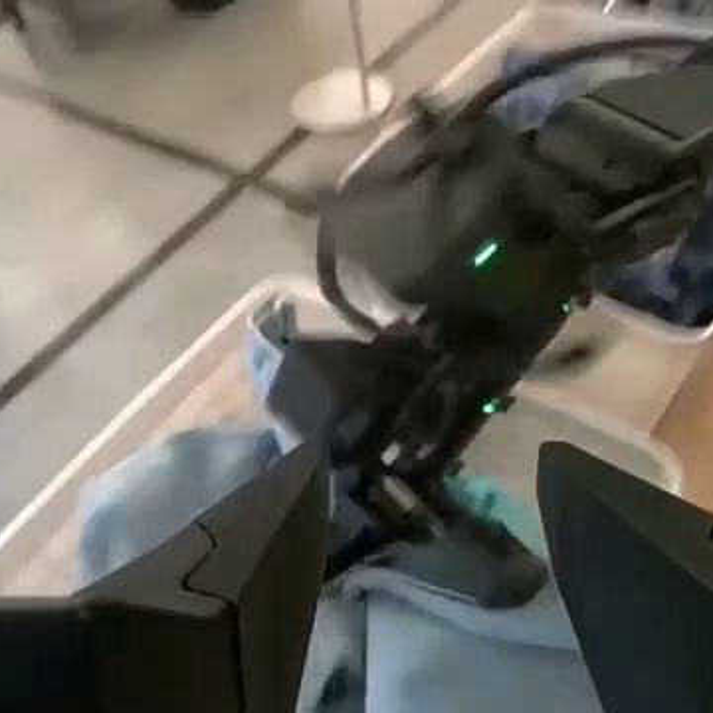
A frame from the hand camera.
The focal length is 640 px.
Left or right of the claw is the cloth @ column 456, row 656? right
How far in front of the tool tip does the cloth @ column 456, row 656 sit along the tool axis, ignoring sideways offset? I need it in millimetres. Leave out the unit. 134
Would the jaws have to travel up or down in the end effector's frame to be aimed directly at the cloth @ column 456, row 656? down
